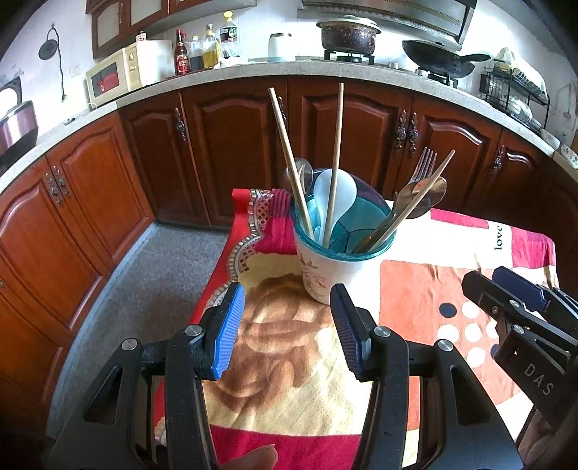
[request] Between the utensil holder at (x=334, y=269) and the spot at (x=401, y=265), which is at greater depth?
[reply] Ranking the utensil holder at (x=334, y=269) and the spot at (x=401, y=265) by depth, the farther comes out as the spot at (x=401, y=265).
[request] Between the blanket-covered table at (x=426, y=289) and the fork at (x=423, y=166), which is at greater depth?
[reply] Ranking the blanket-covered table at (x=426, y=289) and the fork at (x=423, y=166) by depth, the farther comes out as the blanket-covered table.
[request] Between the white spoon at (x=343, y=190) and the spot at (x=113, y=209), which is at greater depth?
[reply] Ranking the white spoon at (x=343, y=190) and the spot at (x=113, y=209) by depth, the farther comes out as the spot at (x=113, y=209).
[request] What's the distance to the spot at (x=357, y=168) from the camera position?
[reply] The spot at (x=357, y=168) appears at a camera distance of 74.1 centimeters.
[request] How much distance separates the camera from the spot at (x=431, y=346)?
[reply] The spot at (x=431, y=346) is at a depth of 6.6 centimeters.
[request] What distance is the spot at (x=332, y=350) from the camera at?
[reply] Relative to the camera, the spot at (x=332, y=350) sits at a depth of 24.4 centimeters.
